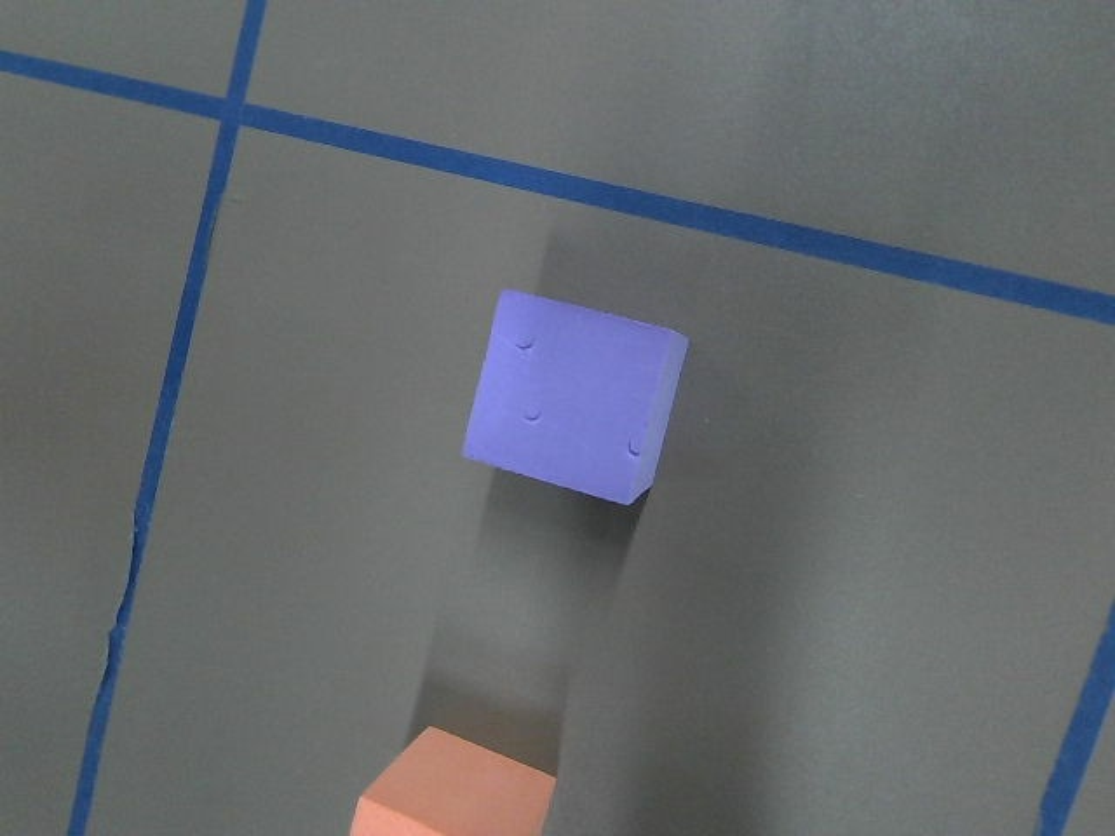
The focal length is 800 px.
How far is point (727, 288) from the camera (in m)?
0.312
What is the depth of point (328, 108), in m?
0.351
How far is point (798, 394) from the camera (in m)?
0.307
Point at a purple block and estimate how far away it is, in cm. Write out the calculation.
Pixel: (572, 396)
Edges: (552, 484), (596, 310)
Size in pixels = √((596 − 552)² + (484 − 310)²) = 179 px
Actual size ≈ 6.0 cm
Depth = focal length × actual size / size in pixels = 800 × 6.0 / 179 = 26.8 cm
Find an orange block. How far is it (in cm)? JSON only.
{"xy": [457, 793], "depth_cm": 30.8}
